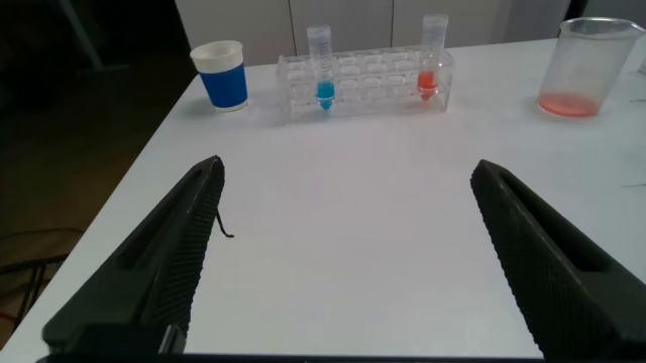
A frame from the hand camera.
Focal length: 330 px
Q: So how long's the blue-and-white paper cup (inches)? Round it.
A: 4 inches
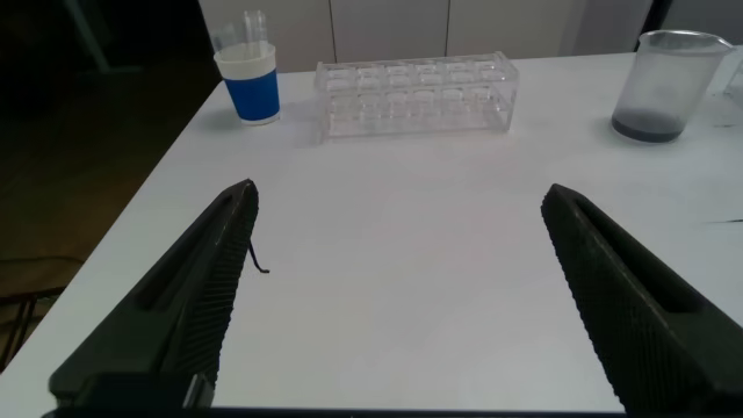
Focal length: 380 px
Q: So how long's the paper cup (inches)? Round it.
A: 4 inches
